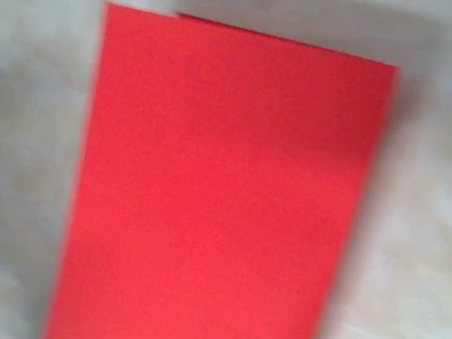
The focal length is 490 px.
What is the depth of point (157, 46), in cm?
15.5
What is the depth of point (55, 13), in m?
0.23
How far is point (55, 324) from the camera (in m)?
0.19
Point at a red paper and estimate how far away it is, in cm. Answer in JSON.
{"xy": [233, 139], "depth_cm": 15.3}
